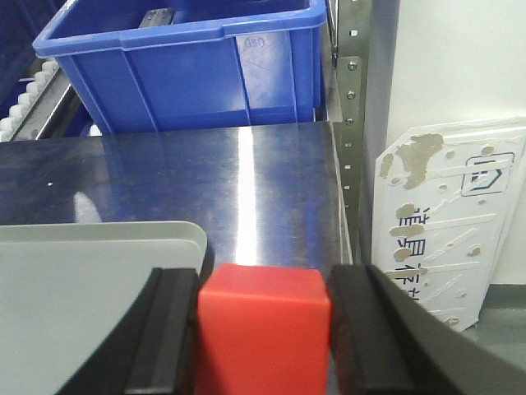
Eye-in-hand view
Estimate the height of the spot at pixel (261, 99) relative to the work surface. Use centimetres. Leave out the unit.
3.4
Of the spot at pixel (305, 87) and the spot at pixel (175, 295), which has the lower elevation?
spot at pixel (305, 87)
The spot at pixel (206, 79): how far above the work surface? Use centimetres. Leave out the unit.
7.3
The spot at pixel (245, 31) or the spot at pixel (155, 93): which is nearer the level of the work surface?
spot at pixel (155, 93)
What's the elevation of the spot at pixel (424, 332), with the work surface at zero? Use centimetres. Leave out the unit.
20.5
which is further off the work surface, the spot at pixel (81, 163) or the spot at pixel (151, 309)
spot at pixel (151, 309)
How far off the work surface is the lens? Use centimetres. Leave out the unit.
28.2
